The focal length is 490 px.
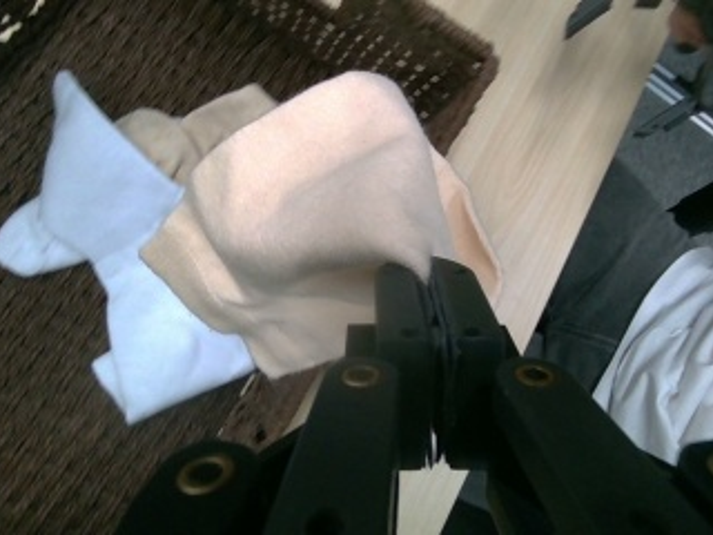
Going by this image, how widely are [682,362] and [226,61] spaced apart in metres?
0.438

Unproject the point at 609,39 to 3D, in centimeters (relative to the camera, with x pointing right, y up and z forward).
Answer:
(23.1, 20.9, 43.1)

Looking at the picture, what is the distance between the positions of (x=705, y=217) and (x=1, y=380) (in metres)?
0.716

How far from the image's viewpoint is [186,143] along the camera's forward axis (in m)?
0.298

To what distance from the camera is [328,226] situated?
0.111m

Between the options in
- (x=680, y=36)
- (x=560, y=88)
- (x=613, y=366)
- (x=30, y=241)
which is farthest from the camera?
(x=613, y=366)

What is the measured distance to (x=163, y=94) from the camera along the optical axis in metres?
0.327

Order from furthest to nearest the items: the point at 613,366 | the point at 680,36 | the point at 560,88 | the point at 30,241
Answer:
the point at 613,366 > the point at 560,88 > the point at 680,36 > the point at 30,241

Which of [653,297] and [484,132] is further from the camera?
[653,297]

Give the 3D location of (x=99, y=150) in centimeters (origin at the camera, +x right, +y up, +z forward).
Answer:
(-14.4, 6.6, 27.6)

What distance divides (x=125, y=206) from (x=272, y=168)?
0.671ft

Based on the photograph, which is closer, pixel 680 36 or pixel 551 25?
pixel 680 36

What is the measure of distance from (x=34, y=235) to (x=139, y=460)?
14.8 centimetres

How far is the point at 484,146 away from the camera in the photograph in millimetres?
388

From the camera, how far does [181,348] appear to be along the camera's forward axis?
11.53 inches

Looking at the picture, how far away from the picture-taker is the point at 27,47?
0.311 meters

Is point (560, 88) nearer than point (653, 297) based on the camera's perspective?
Yes

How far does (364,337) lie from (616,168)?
51.0 centimetres

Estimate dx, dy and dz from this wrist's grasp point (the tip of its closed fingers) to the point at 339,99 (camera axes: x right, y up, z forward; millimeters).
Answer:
(-18, 49, 8)

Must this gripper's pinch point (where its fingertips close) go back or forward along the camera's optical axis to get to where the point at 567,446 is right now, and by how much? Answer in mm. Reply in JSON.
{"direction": "back", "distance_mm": 57}

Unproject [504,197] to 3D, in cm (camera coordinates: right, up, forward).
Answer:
(12.0, 5.7, 38.7)

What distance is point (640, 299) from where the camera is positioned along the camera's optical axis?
468 mm

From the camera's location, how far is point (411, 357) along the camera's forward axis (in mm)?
79

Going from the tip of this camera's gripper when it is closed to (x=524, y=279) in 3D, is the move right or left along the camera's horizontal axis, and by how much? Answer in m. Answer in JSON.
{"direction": "right", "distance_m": 0.121}

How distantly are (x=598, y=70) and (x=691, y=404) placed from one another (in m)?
0.297

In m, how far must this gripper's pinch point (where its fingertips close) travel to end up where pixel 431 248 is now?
0.016

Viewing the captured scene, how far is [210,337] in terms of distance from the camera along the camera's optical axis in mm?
296
